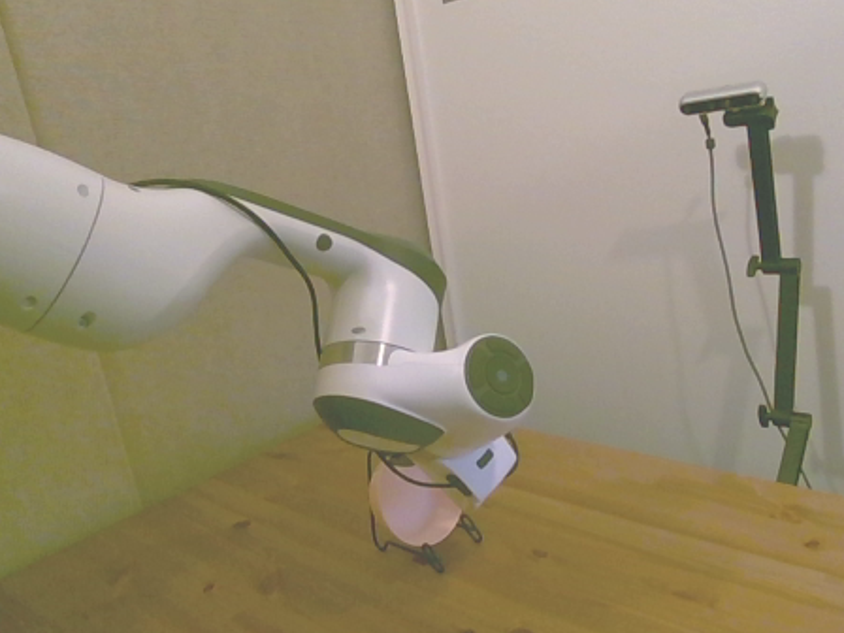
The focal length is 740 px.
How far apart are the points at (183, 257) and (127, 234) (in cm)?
3.8
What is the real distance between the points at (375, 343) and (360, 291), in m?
0.051
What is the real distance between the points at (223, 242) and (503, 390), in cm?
23.8
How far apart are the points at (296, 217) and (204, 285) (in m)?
0.104
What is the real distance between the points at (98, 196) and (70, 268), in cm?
4.9
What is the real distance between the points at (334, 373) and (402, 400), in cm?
5.9
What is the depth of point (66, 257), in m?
0.419
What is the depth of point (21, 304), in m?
0.420
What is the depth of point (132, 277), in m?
0.444
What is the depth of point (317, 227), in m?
0.584
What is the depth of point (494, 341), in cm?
60.1
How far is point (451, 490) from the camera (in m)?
0.779
